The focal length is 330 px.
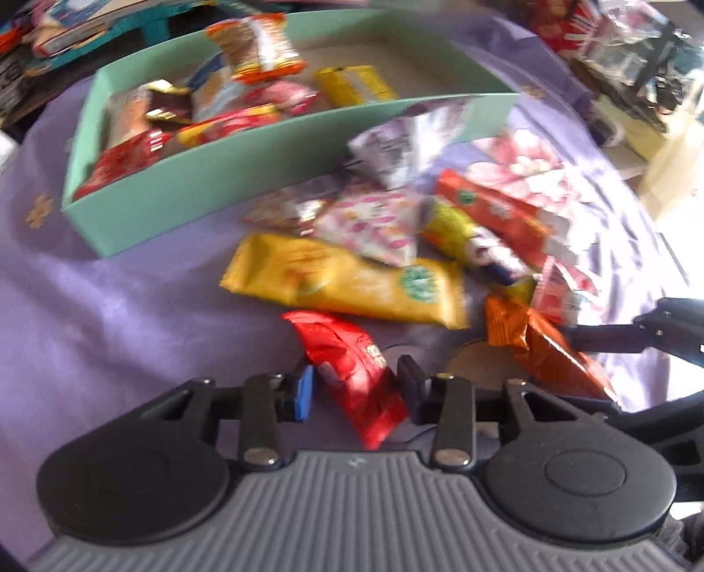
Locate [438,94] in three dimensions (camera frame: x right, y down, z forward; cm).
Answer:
(9.3, -21.1, 31.5)

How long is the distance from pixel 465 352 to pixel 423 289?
46mm

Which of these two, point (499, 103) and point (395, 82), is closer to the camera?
point (499, 103)

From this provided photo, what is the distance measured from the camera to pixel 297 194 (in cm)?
22.7

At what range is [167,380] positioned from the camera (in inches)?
6.03

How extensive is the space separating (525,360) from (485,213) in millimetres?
103

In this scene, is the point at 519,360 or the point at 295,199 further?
the point at 295,199

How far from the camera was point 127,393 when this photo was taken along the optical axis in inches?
5.73

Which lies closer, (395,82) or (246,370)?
(246,370)

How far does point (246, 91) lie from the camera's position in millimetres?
272

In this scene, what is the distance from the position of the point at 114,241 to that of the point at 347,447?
0.196 m

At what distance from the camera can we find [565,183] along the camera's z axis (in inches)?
10.95

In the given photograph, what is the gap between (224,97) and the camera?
24.2cm

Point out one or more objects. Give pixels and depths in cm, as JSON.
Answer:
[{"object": "red snack packet", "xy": [352, 369], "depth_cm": 13.7}]

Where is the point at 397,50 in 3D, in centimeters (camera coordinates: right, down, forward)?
(5.7, -31.6, 36.3)

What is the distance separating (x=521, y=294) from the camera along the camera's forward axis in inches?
7.77

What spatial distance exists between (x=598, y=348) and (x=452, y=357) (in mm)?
98

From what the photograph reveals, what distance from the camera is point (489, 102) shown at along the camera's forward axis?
245 mm
